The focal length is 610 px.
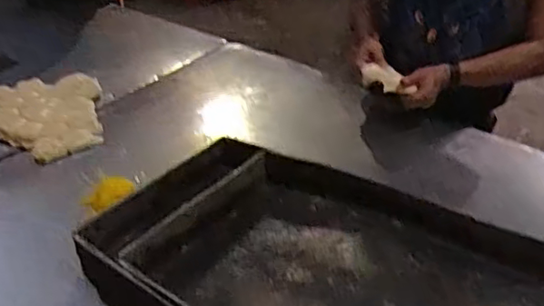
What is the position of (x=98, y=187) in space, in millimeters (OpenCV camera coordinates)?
(-274, 55, 959)

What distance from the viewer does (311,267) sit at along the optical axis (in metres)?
0.853

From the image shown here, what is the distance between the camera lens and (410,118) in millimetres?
1259

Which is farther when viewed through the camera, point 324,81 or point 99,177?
point 324,81

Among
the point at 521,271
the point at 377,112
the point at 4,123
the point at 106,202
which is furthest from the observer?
the point at 377,112

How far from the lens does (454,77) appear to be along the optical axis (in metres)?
1.215

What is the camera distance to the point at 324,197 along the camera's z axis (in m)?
0.966

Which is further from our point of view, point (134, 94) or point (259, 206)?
point (134, 94)

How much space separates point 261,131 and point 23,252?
1.842ft

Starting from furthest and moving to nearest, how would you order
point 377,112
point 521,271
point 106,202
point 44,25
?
1. point 44,25
2. point 377,112
3. point 106,202
4. point 521,271

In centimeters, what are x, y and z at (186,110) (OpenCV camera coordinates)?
(-17.1, -8.6, 122.2)

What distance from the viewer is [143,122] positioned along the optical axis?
3.931 ft

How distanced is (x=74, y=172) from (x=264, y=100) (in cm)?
46.4

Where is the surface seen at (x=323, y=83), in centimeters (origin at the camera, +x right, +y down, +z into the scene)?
(11.5, -15.5, 135.8)

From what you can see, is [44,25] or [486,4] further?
[44,25]

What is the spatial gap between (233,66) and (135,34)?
299mm

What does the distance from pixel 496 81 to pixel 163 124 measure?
2.186 ft

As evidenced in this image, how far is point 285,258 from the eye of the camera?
0.881m

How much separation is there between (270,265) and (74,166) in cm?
38.9

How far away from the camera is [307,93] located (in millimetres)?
1316

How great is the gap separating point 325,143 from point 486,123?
15.24 inches

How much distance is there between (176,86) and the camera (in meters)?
1.269

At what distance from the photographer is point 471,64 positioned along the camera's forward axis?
121.9 centimetres
